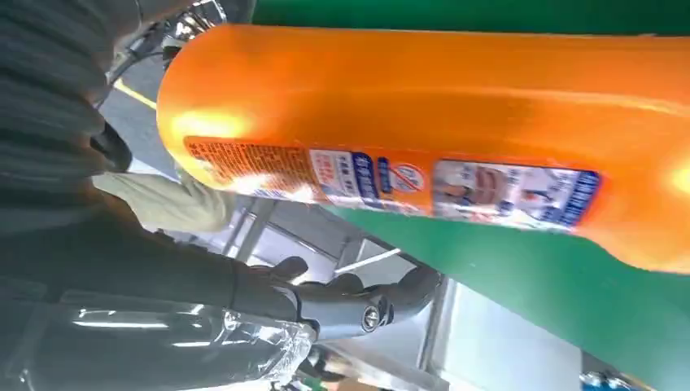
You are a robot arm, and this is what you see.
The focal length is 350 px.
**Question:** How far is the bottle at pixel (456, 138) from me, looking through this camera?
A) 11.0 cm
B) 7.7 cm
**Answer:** A)

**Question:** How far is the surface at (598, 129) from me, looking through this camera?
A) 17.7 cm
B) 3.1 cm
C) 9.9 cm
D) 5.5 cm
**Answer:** C)

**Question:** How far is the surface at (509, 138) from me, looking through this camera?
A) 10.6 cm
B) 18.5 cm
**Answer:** A)

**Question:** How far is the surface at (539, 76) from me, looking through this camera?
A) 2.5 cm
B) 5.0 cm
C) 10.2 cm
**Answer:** C)

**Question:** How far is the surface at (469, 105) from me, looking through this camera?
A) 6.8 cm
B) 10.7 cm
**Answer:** B)

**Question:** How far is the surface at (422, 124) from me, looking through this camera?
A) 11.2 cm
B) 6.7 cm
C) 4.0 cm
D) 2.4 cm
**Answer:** A)

